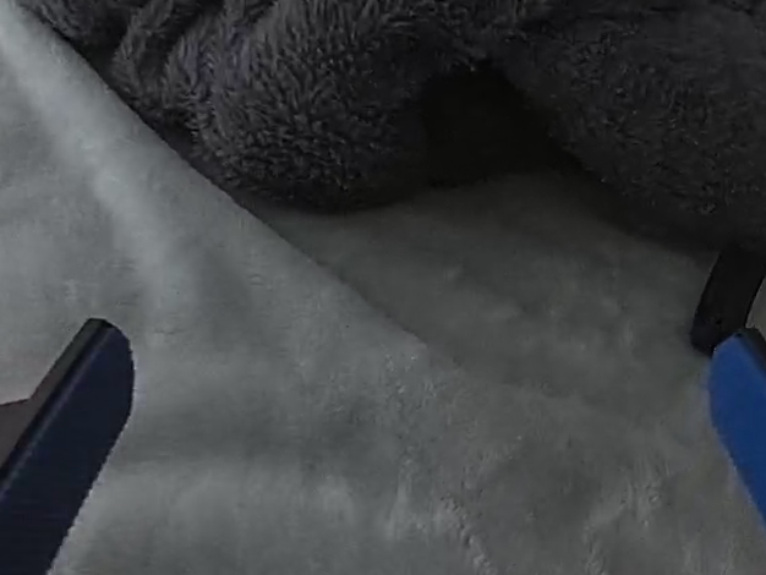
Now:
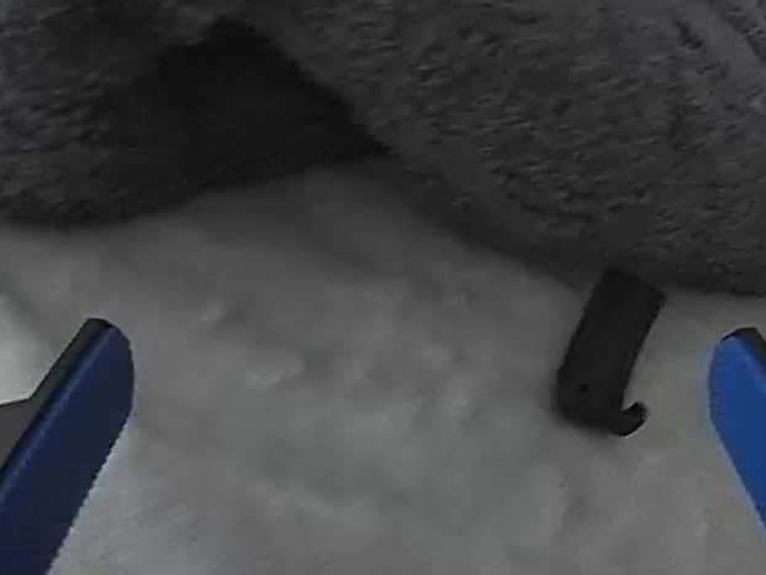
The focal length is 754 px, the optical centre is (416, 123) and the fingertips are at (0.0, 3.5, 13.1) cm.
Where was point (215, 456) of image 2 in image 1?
[473, 365]
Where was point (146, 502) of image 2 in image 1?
[439, 388]
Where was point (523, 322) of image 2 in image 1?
[665, 285]
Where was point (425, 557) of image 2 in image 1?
[621, 432]
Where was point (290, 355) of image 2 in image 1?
[510, 302]
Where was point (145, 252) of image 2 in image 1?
[397, 229]
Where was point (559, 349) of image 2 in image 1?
[693, 304]
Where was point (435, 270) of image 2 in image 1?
[601, 248]
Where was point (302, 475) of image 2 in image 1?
[531, 380]
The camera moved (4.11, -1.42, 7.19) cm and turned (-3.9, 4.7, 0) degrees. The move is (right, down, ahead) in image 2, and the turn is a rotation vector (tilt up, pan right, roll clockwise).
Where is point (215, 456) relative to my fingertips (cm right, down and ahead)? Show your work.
Match in image 1: (473, 365)
Lens distortion: too large to triangulate
Depth by eye ≈ 14.0 cm
Right of the camera ≈ -4.1 cm
Down from the camera ≈ 6.8 cm
Offset = (right, down, depth) − fingertips = (-4.1, 6.8, 14.0) − (0.0, 3.5, 13.1) = (-4.1, 3.3, 0.9) cm
Between the fingers? no
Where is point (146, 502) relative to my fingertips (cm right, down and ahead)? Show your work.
Match in image 1: (439, 388)
Lens distortion: too large to triangulate
Depth by eye ≈ 12.2 cm
Right of the camera ≈ -5.1 cm
Down from the camera ≈ 7.1 cm
Offset = (right, down, depth) − fingertips = (-5.1, 7.1, 12.2) − (0.0, 3.5, 13.1) = (-5.1, 3.6, -0.9) cm
Between the fingers? no
